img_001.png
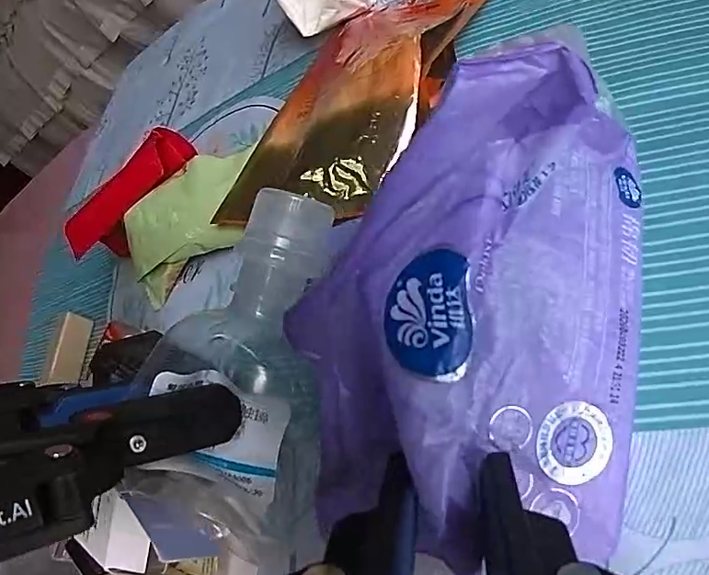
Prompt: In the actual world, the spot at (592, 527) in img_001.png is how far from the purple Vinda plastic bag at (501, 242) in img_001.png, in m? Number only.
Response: 0.071

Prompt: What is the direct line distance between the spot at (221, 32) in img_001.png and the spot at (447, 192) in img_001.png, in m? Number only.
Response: 0.427

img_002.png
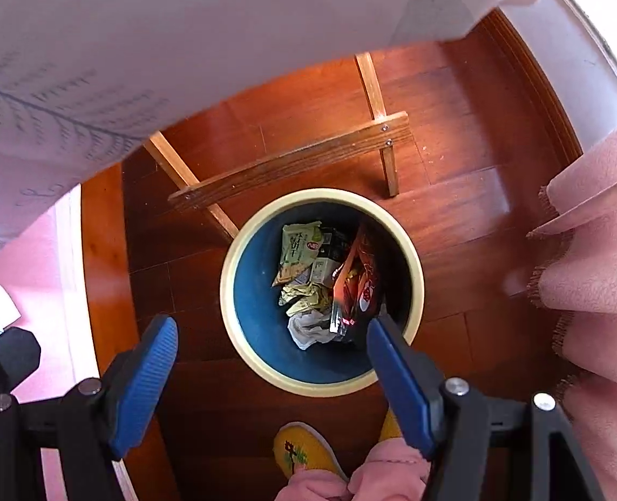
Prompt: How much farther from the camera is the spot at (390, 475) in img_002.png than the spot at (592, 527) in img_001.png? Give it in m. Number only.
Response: 0.294

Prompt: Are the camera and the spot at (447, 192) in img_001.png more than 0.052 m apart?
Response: Yes

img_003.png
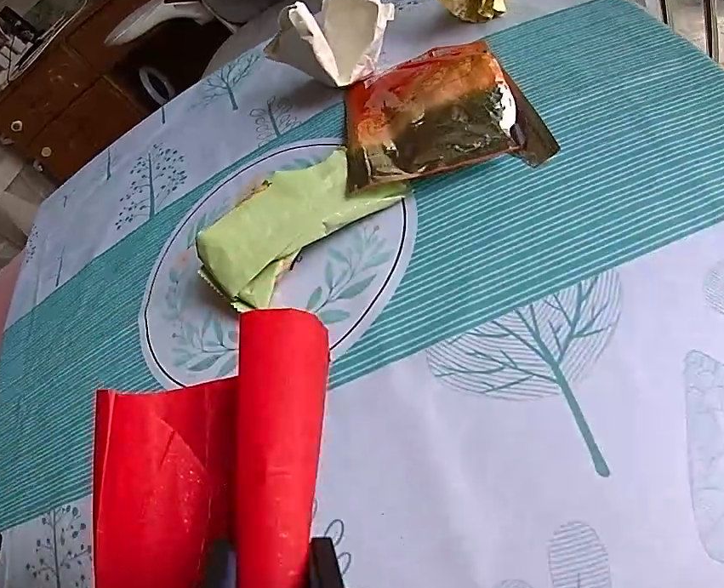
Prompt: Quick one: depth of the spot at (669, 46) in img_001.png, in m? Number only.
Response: 0.173

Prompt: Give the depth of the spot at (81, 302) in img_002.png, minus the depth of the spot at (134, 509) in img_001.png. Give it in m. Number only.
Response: 0.252

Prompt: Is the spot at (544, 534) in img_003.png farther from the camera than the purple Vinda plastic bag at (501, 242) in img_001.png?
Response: Yes

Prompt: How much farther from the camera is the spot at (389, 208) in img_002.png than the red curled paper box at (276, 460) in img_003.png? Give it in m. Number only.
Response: 0.485

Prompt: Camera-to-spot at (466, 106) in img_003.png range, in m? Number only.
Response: 0.287

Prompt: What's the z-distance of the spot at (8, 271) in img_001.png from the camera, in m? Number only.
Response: 1.292

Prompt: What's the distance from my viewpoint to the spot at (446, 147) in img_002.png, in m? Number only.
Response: 0.576

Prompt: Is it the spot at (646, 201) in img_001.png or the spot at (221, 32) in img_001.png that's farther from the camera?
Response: spot at (221, 32) in img_001.png

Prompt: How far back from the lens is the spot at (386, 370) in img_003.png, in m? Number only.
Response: 0.245

